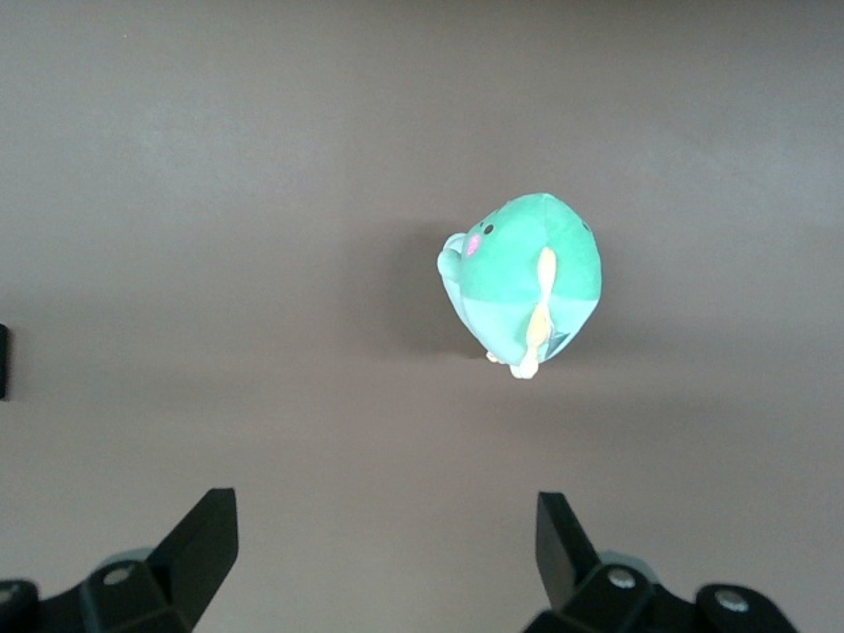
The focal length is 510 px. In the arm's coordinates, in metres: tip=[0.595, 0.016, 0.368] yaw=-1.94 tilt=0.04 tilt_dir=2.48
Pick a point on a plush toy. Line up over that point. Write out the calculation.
Plush toy: pixel (522, 273)
Where the gripper would land: (415, 320)
Offset right in the image ≈ 0.075 m
Offset up in the image ≈ 0.060 m
Image right, in the arm's axes = (cos(yaw), sin(yaw)) = (cos(-1.94), sin(-1.94)) = (-0.361, -0.933)
Image up, in the arm's axes = (-sin(yaw), cos(yaw)) = (0.933, -0.361)
Move = offset right · image right + offset up · image up = 0.075 · (-0.361, -0.933) + 0.060 · (0.933, -0.361) = (0.029, -0.092) m
Target = tip + move = (0.595, 0.016) + (0.029, -0.092) = (0.624, -0.076) m
Distance to move = √(0.029² + (-0.092)²) = 0.096 m
Lined up before the move (within 0.02 m)? 0.096 ≥ 0.02, so no
